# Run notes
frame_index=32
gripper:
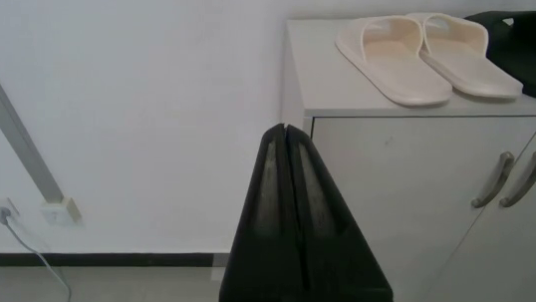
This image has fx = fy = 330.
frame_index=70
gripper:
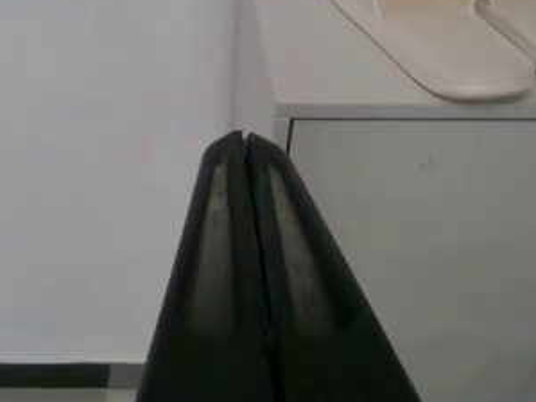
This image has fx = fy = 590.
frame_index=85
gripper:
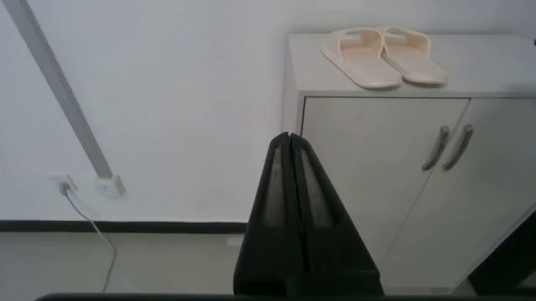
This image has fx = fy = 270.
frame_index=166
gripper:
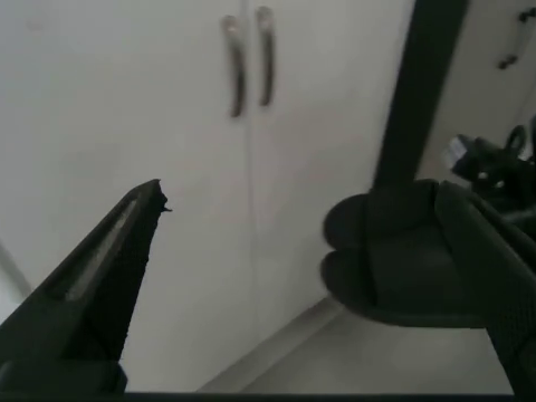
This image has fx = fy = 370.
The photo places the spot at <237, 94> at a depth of twenty-five centimetres.
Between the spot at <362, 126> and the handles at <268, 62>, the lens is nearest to the handles at <268, 62>.
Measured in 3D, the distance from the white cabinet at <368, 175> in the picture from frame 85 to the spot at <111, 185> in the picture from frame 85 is fifty-nine centimetres.
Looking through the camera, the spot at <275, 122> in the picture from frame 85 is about fifty-eight centimetres away.
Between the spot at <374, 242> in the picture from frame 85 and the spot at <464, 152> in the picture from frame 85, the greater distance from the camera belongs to the spot at <374, 242> in the picture from frame 85.
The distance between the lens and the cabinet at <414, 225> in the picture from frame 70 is thirty-one centimetres.
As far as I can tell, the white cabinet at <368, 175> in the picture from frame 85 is thirty-eight centimetres from the camera.
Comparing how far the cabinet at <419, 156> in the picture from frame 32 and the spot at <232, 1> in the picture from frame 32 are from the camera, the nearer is the cabinet at <419, 156> in the picture from frame 32.
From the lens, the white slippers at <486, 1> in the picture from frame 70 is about thirty-two centimetres away.
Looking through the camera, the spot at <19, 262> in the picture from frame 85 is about seventy-four centimetres away.
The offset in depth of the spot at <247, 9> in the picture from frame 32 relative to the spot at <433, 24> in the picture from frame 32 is ten centimetres.
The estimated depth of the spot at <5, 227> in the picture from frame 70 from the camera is fifty-six centimetres.
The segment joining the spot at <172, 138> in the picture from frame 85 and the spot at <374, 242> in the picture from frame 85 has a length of forty-seven centimetres.
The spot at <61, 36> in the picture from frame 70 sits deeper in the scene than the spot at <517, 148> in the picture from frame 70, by sixteen centimetres.
